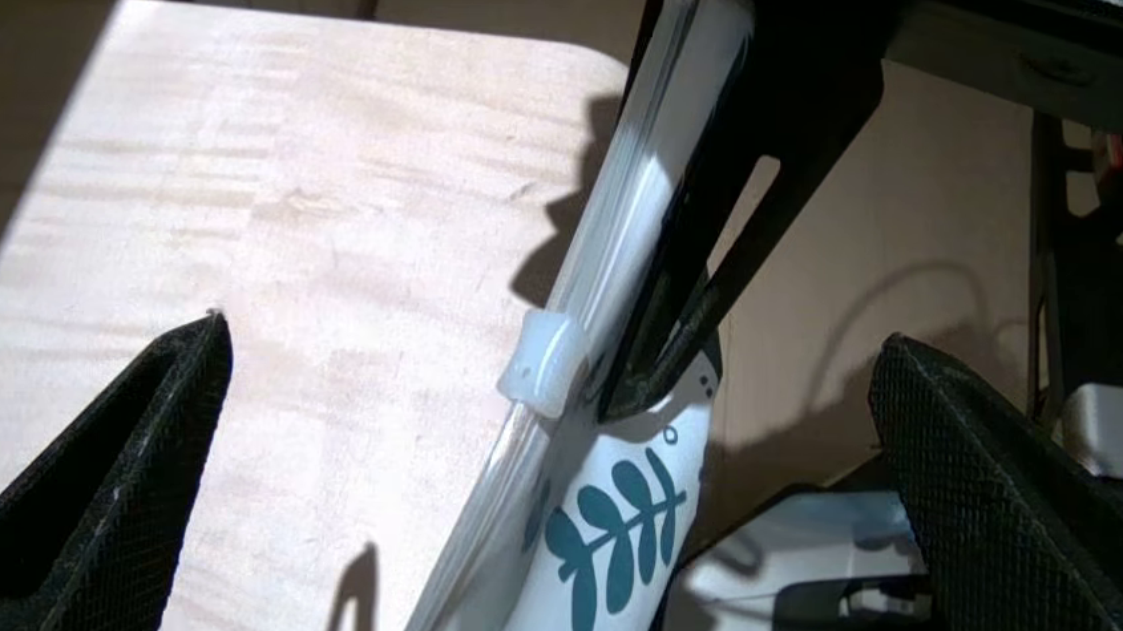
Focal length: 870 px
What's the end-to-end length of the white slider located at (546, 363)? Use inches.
0.5 inches.
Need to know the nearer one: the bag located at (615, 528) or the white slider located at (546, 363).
The white slider.
